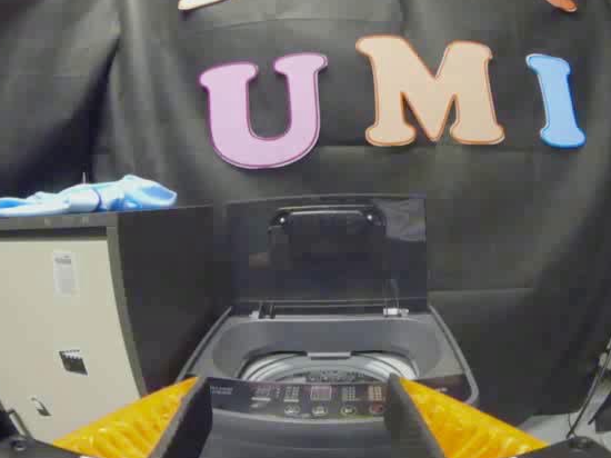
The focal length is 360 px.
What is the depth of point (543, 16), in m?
0.655
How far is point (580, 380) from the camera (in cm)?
81.2
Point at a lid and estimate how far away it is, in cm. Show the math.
Pixel: (324, 249)
Endpoints: (227, 251), (424, 251)
Span in the image = 424 - 227 = 197 px
Actual span ≈ 33.9 cm
Depth = focal length · actual span / span in the image = 360 · 33.9 / 197 = 61.9 cm
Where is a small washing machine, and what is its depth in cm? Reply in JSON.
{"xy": [329, 324], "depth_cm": 57.9}
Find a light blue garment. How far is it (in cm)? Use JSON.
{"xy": [131, 193], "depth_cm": 46.4}
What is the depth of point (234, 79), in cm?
77.0
